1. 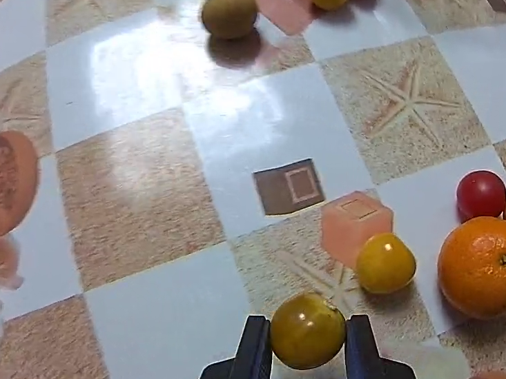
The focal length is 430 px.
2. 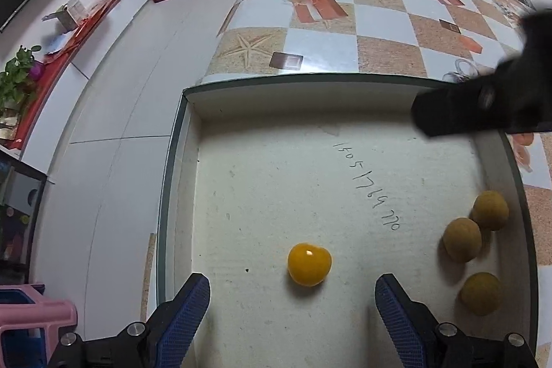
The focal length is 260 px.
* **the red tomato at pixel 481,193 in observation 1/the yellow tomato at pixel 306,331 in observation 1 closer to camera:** the yellow tomato
